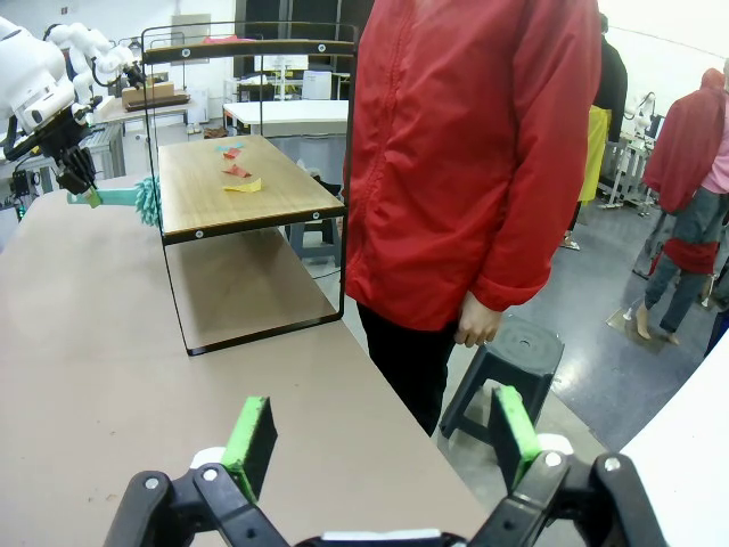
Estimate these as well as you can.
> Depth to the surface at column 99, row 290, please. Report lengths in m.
That's 0.615 m.
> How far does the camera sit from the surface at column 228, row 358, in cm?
Estimated at 48.3 cm.
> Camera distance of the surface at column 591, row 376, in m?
Looks like 1.586 m.
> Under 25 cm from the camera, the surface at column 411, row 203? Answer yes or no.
No.
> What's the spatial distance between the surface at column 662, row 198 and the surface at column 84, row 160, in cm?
Just about 184.3 cm.
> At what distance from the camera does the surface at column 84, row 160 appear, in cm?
I'd estimate 55.8 cm.
